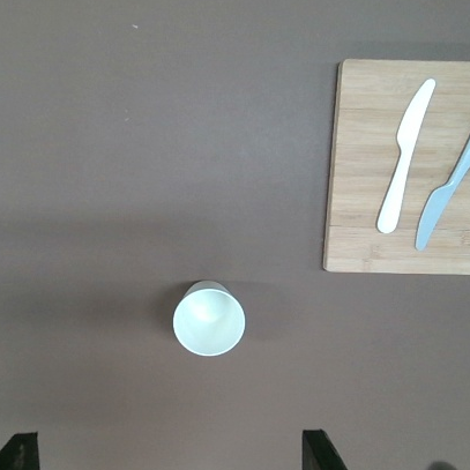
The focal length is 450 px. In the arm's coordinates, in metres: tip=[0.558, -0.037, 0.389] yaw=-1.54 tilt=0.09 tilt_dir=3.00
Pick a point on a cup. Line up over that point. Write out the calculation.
Cup: pixel (209, 322)
Spot straight below the gripper: (193, 257)
Offset right in the picture ≈ 0.019 m
Offset up in the picture ≈ -0.078 m
Picture right, in the arm's axes = (cos(yaw), sin(yaw)) = (cos(-1.54), sin(-1.54)) = (0.031, -1.000)
Picture up, in the arm's axes = (-sin(yaw), cos(yaw)) = (1.000, 0.031)
Move = offset right * picture right + offset up * picture up = 0.019 * (0.031, -1.000) + (-0.078) * (1.000, 0.031) = (-0.077, -0.021) m
New position = tip + move = (0.558, -0.037) + (-0.077, -0.021) = (0.481, -0.058) m
Length of the move = sqrt((-0.077)^2 + (-0.021)^2) = 0.080 m
Lined up before moving (within 0.02 m)? 0.080 >= 0.02, so no
